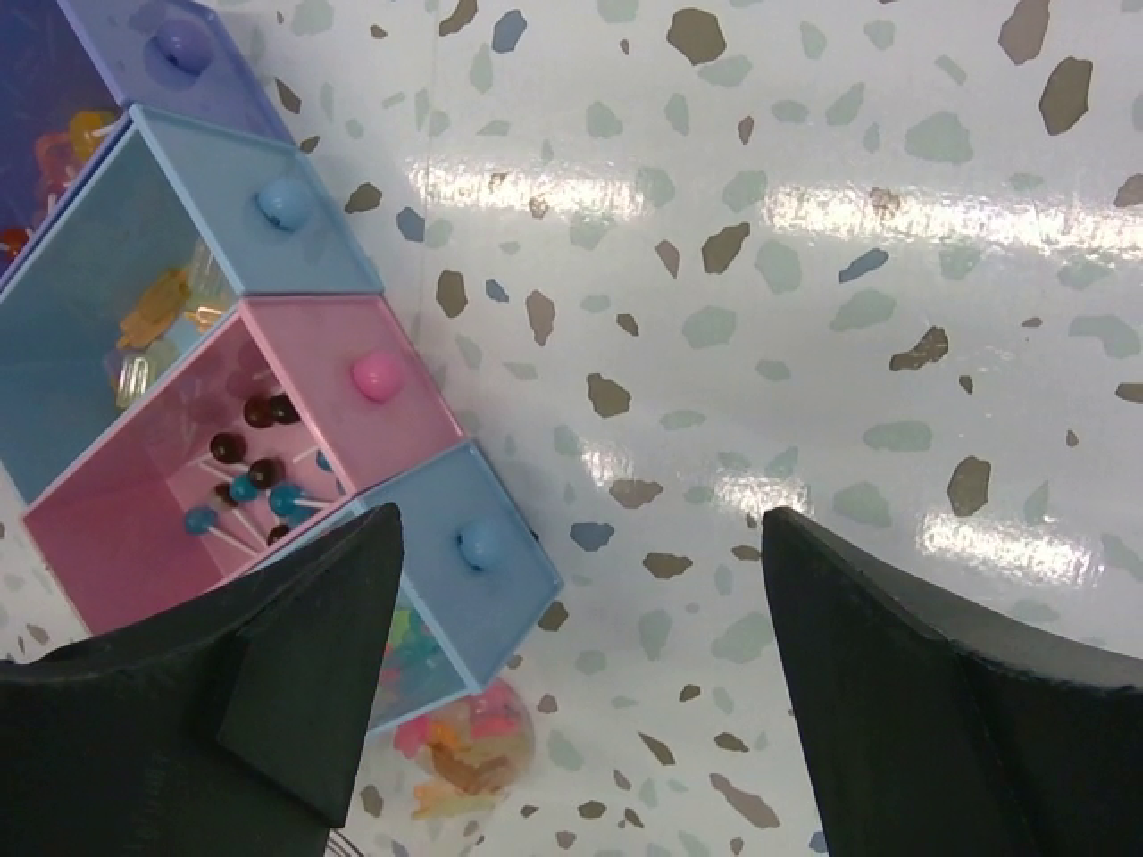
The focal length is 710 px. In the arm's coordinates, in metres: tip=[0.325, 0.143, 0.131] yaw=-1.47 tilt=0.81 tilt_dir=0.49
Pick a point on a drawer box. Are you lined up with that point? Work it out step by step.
Drawer box: at (413, 449)
Going straight down, the gripper lands at: (703, 446)
Offset right in the picture ~ -0.101 m
Offset up in the picture ~ -0.002 m
Picture right, in the arm's axes = (cos(yaw), sin(yaw)) = (cos(-1.47), sin(-1.47)) = (0.101, -0.995)
Picture up, in the arm's axes = (-sin(yaw), cos(yaw)) = (0.995, 0.101)
Move = offset right * picture right + offset up * picture up = -0.101 * (0.101, -0.995) + (-0.002) * (0.995, 0.101) = (-0.012, 0.100) m
Target = tip + move = (0.325, 0.143) + (-0.012, 0.100) = (0.313, 0.243) m
Length of the move = sqrt((-0.012)**2 + 0.100**2) = 0.101 m
Lined up (within 0.02 m)? 0.101 >= 0.02, so no
